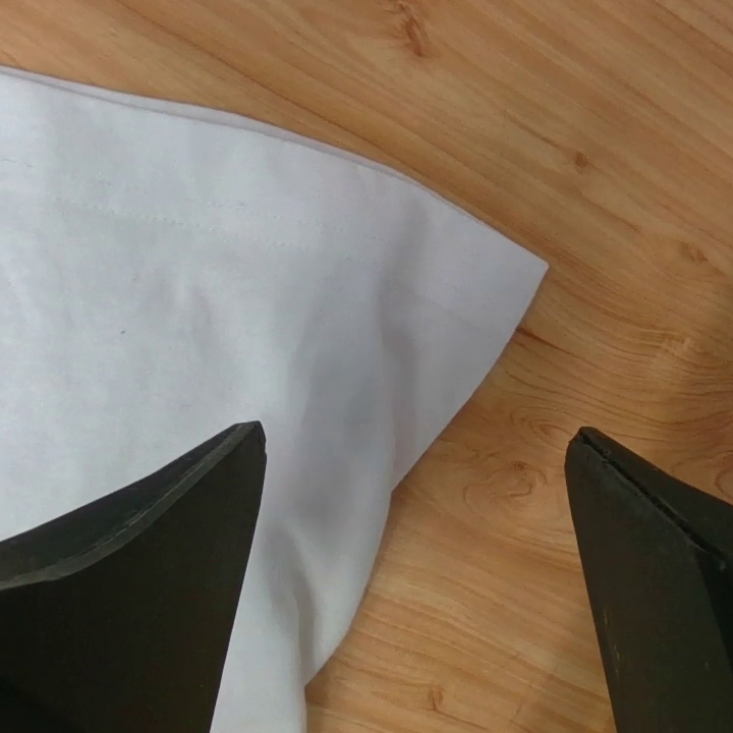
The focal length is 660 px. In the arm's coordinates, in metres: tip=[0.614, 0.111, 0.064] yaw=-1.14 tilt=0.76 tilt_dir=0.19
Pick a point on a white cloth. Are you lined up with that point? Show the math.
White cloth: at (95, 273)
Spot straight below the gripper: (385, 405)
Error right in the picture ≈ -0.074 m
Error up in the picture ≈ 0.038 m
Picture right, in the arm's axes = (cos(yaw), sin(yaw)) = (cos(-1.14), sin(-1.14)) = (0.418, -0.909)
Picture up, in the arm's axes = (-sin(yaw), cos(yaw)) = (0.909, 0.418)
Move = error right × picture right + error up × picture up = -0.074 × (0.418, -0.909) + 0.038 × (0.909, 0.418) = (0.004, 0.083) m
Target = tip + move = (0.614, 0.111) + (0.004, 0.083) = (0.618, 0.194) m
Distance to move = √(0.004² + 0.083²) = 0.083 m
Lined up (within 0.02 m)? 0.083 ≥ 0.02, so no
